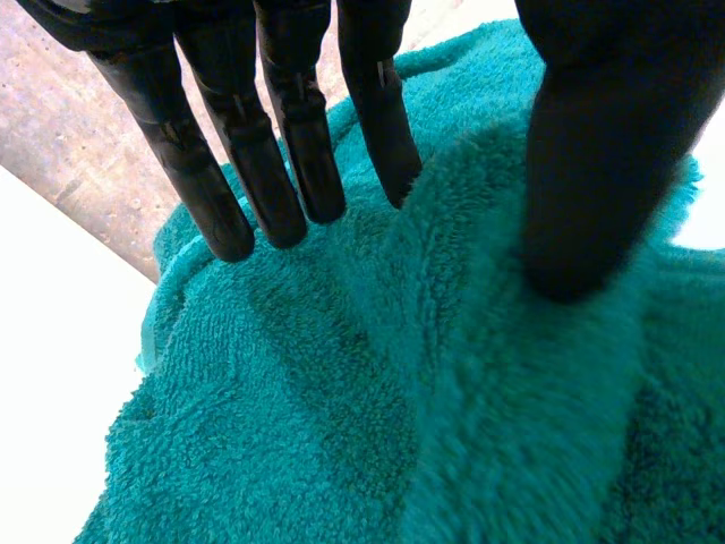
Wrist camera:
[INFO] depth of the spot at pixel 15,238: 13.5 inches
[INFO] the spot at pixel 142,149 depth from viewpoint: 18.0 inches
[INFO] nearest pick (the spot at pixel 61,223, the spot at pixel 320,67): the spot at pixel 61,223
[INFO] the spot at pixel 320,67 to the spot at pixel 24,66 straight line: 10.9 inches
